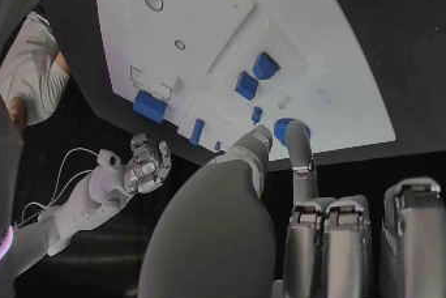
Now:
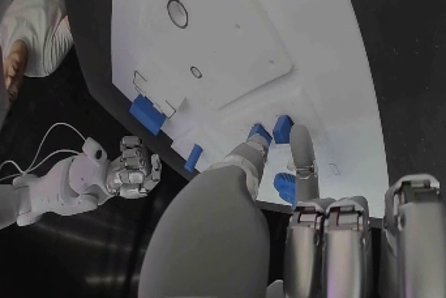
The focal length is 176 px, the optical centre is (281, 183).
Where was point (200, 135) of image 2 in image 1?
[198, 108]
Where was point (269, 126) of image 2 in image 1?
[252, 69]
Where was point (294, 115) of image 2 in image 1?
[268, 48]
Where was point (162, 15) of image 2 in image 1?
[141, 7]
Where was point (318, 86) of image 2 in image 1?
[283, 14]
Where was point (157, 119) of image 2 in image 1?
[158, 107]
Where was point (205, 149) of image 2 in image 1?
[206, 121]
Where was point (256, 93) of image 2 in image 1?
[234, 43]
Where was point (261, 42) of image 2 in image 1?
out of view
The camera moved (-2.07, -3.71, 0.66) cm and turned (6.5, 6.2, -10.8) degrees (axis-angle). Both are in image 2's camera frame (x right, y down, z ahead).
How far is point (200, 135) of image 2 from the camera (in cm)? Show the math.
Same point in image 1: (198, 108)
Lens distortion: too large to triangulate
Depth ≈ 24.8 cm
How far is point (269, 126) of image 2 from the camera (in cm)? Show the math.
Same point in image 1: (252, 69)
Lens distortion: too large to triangulate
Depth ≈ 17.0 cm
